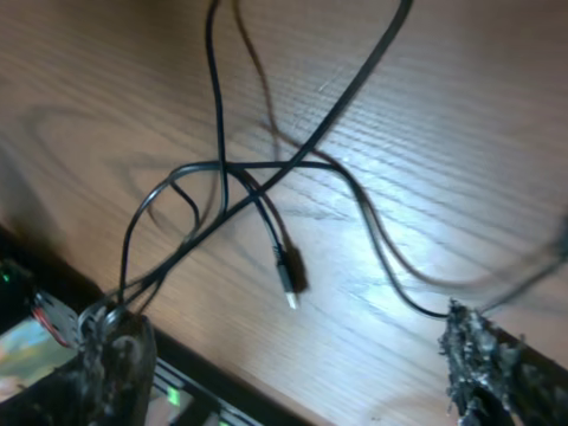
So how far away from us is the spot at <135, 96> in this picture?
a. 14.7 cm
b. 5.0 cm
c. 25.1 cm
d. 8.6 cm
c
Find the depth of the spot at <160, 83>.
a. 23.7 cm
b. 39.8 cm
a
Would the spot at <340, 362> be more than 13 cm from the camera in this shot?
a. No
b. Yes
b
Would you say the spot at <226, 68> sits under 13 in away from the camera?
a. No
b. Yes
b
